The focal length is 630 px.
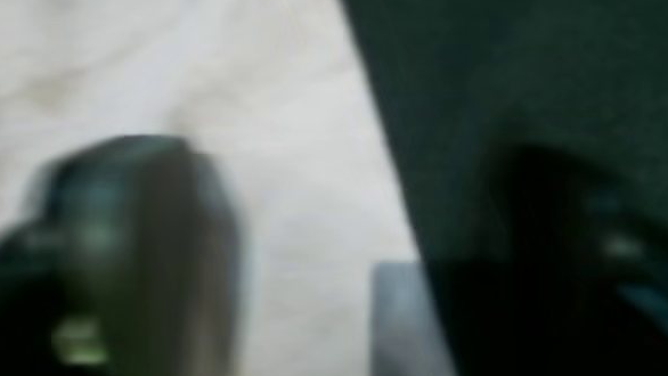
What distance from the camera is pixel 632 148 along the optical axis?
0.116 m

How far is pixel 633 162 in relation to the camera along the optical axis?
11.6 centimetres

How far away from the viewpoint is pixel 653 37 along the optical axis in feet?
0.384

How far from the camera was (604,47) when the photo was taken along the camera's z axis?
11.8 cm

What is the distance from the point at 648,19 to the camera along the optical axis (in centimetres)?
11.7

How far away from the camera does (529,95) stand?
0.395 ft
